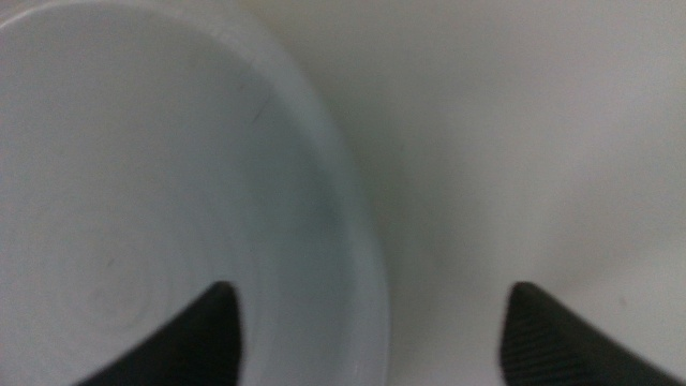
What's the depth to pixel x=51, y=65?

Somewhere near 6.6 in.

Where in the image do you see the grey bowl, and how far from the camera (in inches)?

x=140, y=193, 6.6 in

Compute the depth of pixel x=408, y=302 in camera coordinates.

Close to 6.0 in.

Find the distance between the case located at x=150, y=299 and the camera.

I don't see any case in this image.

